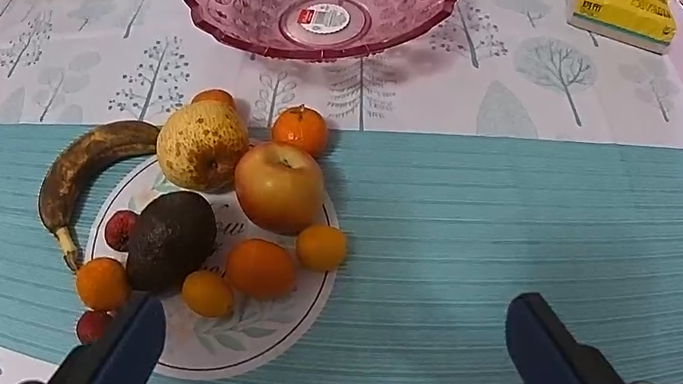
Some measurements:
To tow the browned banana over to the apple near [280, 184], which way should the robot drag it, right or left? Right.
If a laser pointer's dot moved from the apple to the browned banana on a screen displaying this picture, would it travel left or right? Left.
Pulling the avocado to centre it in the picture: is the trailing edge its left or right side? Left.
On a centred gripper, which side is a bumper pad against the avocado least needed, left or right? Right.
